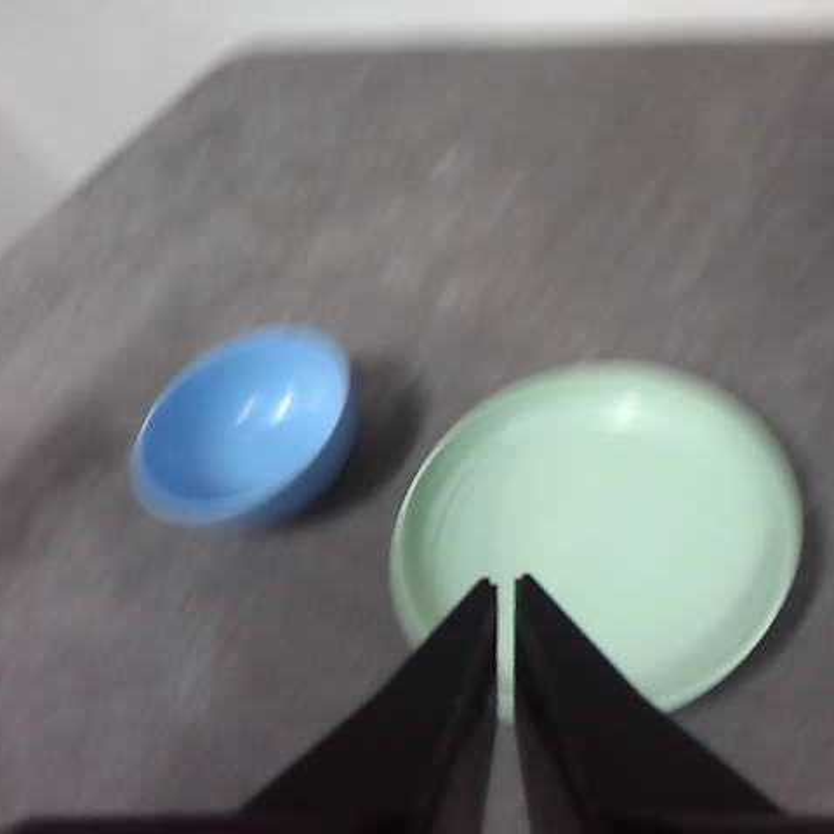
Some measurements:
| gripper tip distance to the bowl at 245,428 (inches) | 17 |
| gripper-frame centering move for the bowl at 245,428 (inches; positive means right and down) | -7, 5 |
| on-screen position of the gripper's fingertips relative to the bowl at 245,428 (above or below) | below |
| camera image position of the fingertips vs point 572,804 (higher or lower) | higher |
